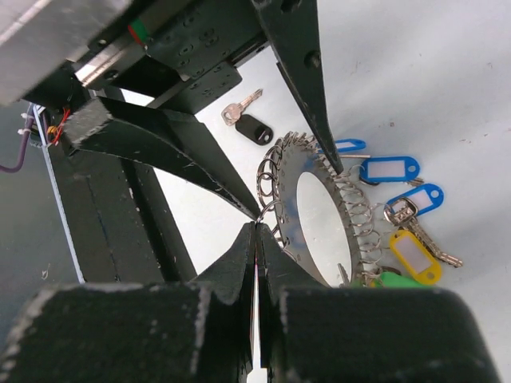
To reach the silver key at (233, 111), the green tag at (389, 279) would have to move horizontally in the image, toward the left.
The horizontal direction the yellow tag at (410, 251) must move in the image to reach the silver key is left.
Considering only the image's vertical axis, the way the green tag at (389, 279) lies from the silver key is down.
Toward the silver key, the yellow tag at (410, 251) must move in the image in this vertical direction: up.
